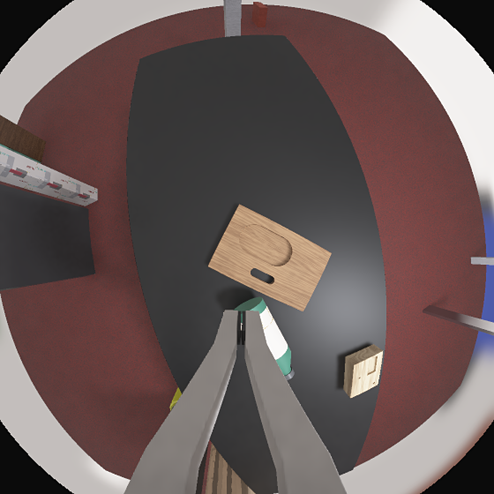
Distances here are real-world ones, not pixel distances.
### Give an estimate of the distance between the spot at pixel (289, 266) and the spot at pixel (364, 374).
Approximately 12.7 inches.

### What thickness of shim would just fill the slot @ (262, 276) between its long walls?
Approximately 0.6 inches.

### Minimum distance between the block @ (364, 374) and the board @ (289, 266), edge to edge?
Approximately 7.1 inches.

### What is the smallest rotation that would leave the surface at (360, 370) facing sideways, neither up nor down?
Approximately 90 degrees.

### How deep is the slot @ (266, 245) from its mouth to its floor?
Approximately 0.3 inches.

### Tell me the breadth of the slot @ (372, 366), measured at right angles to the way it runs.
Approximately 1.0 inches.

